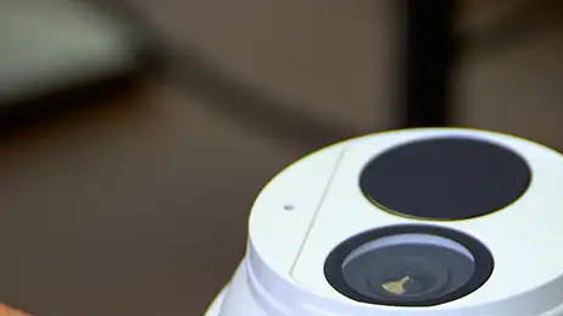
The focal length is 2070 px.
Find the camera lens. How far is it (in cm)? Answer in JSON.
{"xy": [408, 267], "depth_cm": 36.7}
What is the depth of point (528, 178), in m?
0.385
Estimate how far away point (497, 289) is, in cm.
35.2
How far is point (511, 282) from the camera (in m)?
0.354
